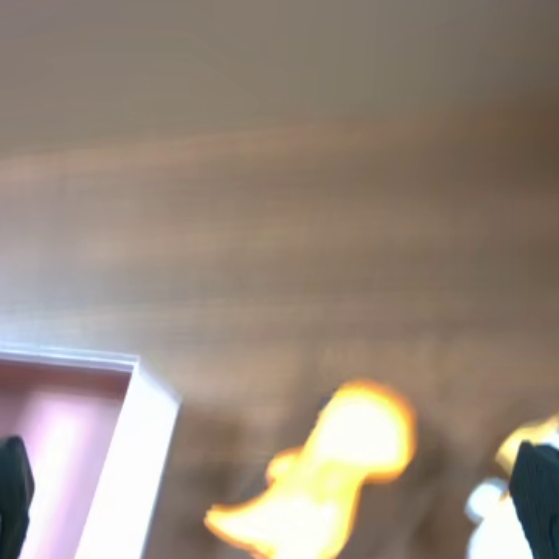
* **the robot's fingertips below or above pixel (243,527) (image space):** above
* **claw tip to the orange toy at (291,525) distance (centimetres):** 25.0
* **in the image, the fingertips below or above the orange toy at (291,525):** above
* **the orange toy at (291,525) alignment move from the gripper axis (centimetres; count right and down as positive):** 0.3, 20.0
